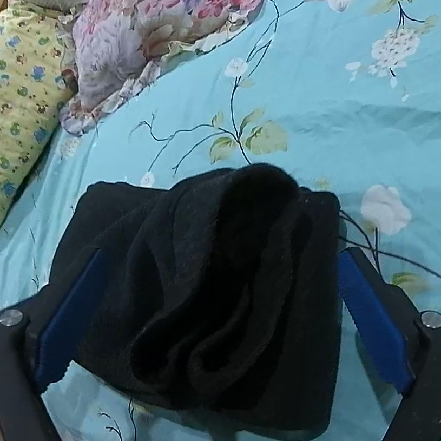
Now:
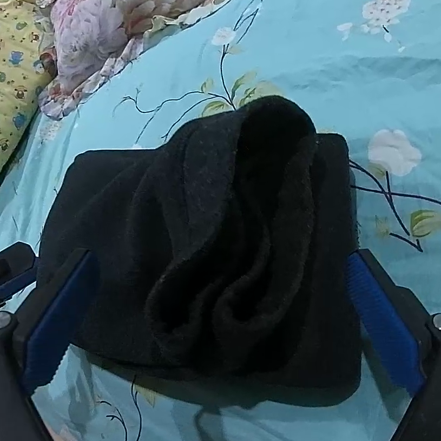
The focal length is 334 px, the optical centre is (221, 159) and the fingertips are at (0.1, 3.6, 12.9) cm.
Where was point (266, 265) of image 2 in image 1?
[242, 320]
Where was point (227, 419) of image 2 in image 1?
out of view
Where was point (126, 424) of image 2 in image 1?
[123, 437]
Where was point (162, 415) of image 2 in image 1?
[153, 434]
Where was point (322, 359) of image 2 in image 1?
[290, 405]
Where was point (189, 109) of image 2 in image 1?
[198, 143]
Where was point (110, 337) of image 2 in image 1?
[103, 365]
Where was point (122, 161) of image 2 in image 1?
[128, 200]
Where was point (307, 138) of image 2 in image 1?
[292, 202]
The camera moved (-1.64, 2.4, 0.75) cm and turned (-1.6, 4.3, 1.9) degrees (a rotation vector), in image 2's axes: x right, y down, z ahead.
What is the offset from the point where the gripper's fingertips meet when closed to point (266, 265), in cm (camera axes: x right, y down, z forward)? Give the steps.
Match in image 1: (242, 320)
Lens distortion: noticeable, but triangulation still works here
With the camera's turn undone = (242, 320) rotated by (1.6, -4.3, -1.9) degrees = (222, 308)
Shift in x = 222 − 266 = -44 px
Pixels from centre = 222 − 221 = 1 px
Depth = (focal length × move right − pixels from centre × move ahead) ÷ shift = (334 × (-1.64) − 1 × 0.75) ÷ (-44) = (-547.76 − 0.75) ÷ (-44) = -548.51 ÷ (-44) = 12.5 cm
Right of the camera ≈ 1.8 cm
Down from the camera ≈ 4.1 cm
Offset = (right, down, depth) − fingertips = (1.8, 4.1, 12.5) − (0.1, 3.6, 12.9) = (1.7, 0.5, -0.4) cm
Between the fingers? yes
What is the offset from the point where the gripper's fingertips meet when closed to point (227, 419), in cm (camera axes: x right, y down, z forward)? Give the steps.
Match in image 1: out of view, so can't triangulate
Depth by eye ≈ 14.2 cm
Right of the camera ≈ 0.4 cm
Down from the camera ≈ 14.3 cm
Offset = (right, down, depth) − fingertips = (0.4, 14.3, 14.2) − (0.1, 3.6, 12.9) = (0.3, 10.7, 1.3) cm
Between the fingers? no
